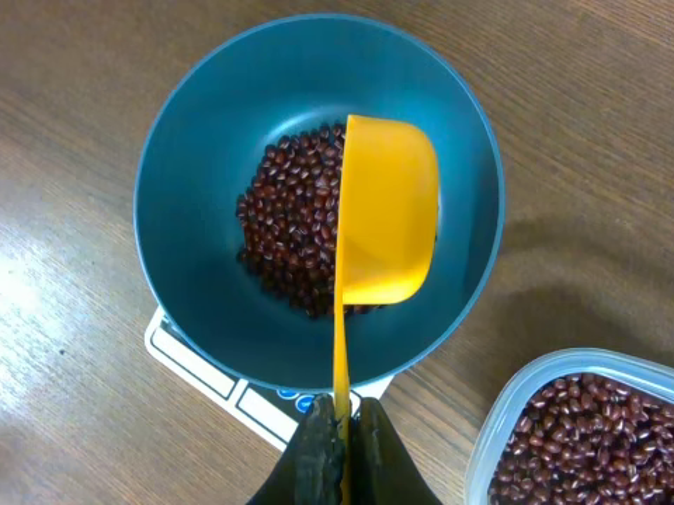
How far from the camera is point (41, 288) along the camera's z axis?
1.139 feet

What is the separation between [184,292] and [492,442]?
163 millimetres

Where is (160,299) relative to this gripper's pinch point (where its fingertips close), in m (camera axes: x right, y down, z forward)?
(-0.084, -0.013, 0.119)

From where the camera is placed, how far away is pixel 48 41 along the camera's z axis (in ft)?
1.171

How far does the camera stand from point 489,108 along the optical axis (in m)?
0.287

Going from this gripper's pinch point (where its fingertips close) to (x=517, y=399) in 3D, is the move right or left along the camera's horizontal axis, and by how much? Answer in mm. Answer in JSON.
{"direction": "right", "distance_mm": 80}

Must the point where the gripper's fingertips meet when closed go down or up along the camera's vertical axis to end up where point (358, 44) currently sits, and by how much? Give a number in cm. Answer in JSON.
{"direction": "up", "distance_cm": 13.2}

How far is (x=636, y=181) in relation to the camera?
0.267 meters

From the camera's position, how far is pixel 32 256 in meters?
0.350

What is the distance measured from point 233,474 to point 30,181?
26.6 cm

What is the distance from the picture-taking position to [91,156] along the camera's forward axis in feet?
1.128

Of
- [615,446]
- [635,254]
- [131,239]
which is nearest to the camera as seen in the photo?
[615,446]

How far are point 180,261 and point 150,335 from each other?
0.103 metres

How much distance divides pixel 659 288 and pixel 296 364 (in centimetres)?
21.7

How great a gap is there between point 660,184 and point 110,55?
0.388 m

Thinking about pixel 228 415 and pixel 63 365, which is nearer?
pixel 228 415

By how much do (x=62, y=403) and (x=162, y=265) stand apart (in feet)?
0.642

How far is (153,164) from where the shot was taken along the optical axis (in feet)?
0.728

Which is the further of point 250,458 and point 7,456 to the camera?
point 7,456

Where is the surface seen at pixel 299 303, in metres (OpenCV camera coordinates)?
(-0.021, 0.029, 0.258)

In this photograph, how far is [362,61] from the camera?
22.2cm

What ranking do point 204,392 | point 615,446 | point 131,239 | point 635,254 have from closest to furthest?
1. point 615,446
2. point 635,254
3. point 204,392
4. point 131,239

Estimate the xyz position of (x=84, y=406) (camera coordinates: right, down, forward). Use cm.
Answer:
(-18.3, 11.2, 33.5)

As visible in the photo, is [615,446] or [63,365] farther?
[63,365]

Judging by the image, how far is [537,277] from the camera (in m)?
0.275

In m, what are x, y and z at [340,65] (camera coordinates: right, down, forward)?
(0.002, -0.095, 0.231)

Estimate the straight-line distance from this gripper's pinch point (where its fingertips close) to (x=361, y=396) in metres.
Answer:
0.185
